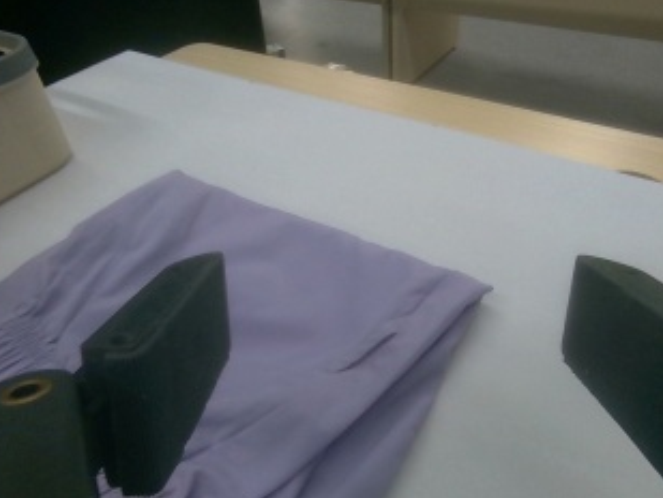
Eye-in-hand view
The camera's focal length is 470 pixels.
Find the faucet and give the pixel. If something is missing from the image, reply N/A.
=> N/A
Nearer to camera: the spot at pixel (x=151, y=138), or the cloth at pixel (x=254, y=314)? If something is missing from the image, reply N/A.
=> cloth at pixel (x=254, y=314)
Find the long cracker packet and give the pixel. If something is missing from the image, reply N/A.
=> N/A
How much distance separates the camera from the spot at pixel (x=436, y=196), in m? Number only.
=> 0.314
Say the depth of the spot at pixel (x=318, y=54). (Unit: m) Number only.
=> 2.204
